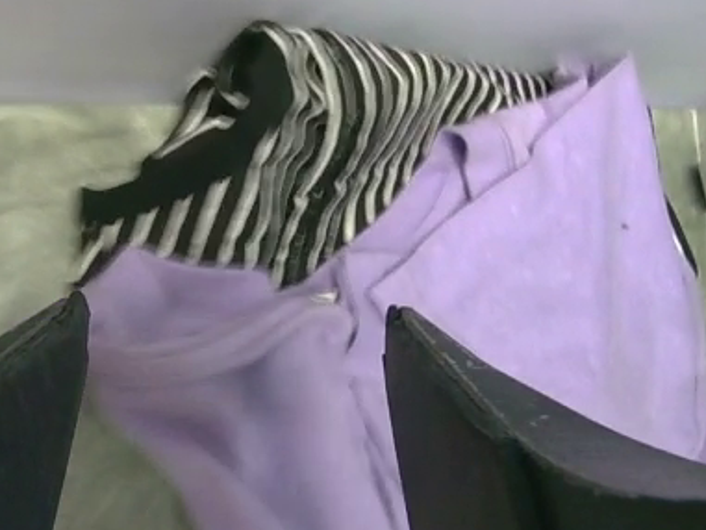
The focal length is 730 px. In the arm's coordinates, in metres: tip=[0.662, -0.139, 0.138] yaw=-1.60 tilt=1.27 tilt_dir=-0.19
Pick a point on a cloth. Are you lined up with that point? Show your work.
Cloth: pixel (297, 139)
Where the gripper would land if lowered vertically: (134, 365)
Error right in the picture ≈ 0.037 m
Error up in the picture ≈ 0.068 m
Picture right, in the arm's axes = (cos(yaw), sin(yaw)) = (cos(-1.60), sin(-1.60)) = (-0.029, -1.000)
Picture up, in the arm's axes = (-sin(yaw), cos(yaw)) = (1.000, -0.029)
Move = error right · picture right + error up · picture up = 0.037 · (-0.029, -1.000) + 0.068 · (1.000, -0.029) = (0.067, -0.039) m
Goal = tip + move = (0.662, -0.139) + (0.067, -0.039) = (0.729, -0.178) m
Length of the move = √(0.067² + (-0.039)²) = 0.078 m
Lined up (within 0.02 m)? 0.078 ≥ 0.02, so no
